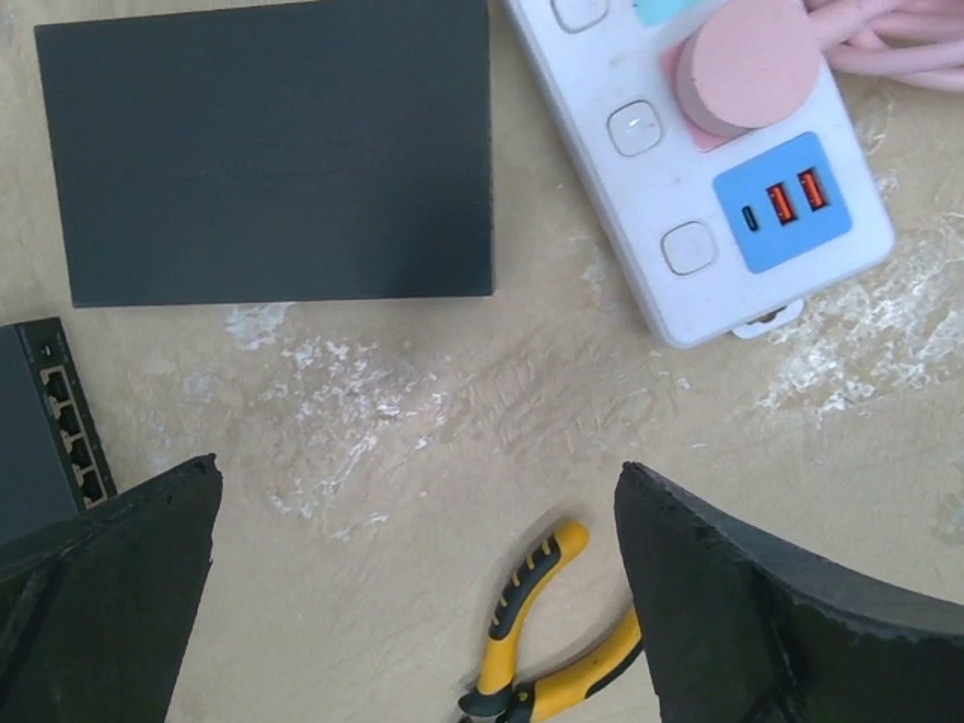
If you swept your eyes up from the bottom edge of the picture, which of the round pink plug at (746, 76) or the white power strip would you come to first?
the white power strip

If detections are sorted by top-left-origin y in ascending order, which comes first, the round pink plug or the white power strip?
the round pink plug

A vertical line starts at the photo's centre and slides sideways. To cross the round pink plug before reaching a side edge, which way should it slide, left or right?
right

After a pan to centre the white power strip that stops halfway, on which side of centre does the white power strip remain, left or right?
right

